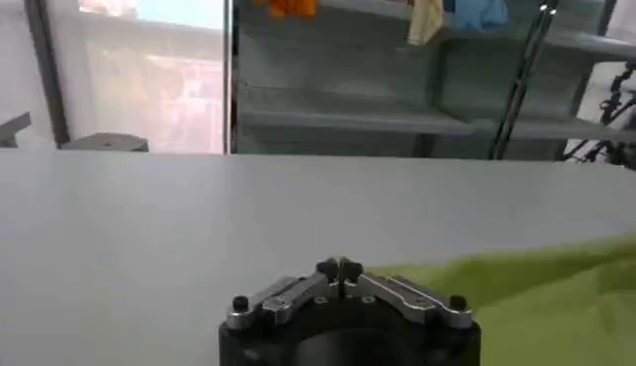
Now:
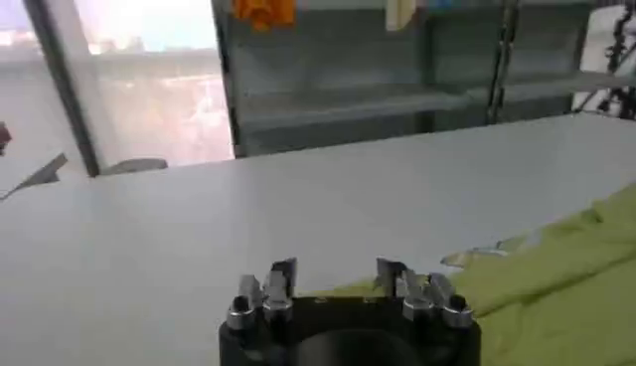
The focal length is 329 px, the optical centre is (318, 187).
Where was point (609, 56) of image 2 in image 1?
[604, 108]
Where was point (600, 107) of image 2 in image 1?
[588, 156]
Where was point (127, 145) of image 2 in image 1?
[104, 117]
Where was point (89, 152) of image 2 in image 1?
[60, 118]
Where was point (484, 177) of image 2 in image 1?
[526, 222]
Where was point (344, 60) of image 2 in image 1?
[353, 66]
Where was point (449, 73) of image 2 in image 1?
[456, 98]
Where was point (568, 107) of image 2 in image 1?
[560, 152]
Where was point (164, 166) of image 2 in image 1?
[145, 148]
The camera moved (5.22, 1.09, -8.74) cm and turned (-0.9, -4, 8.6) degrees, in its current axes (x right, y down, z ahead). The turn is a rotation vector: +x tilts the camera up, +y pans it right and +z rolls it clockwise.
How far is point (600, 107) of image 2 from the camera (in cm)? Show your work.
Match in image 1: (588, 156)
Lens distortion: small
Without the rotation = (588, 156) rotated by (0.9, 4, -8.6) degrees = (621, 104)
Parallax in x = 621 - 600 = 21 px
Pixels from centre = 621 - 318 = 303 px
Depth = (focal length * move right - pixels from centre * move ahead) / parallax = (329 * 5.22 - 303 * (-8.74)) / 21 = (1717.38 - (-2648.22)) / 21 = 4365.6 / 21 = 207.9 cm
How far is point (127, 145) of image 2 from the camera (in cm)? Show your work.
Match in image 1: (104, 117)
Lens distortion: small
Without the rotation = (104, 117) rotated by (0.9, 4, -8.6) degrees = (127, 145)
Parallax in x = 127 - 127 = 0 px, too small to triangulate
Depth ≈ 158.4 cm
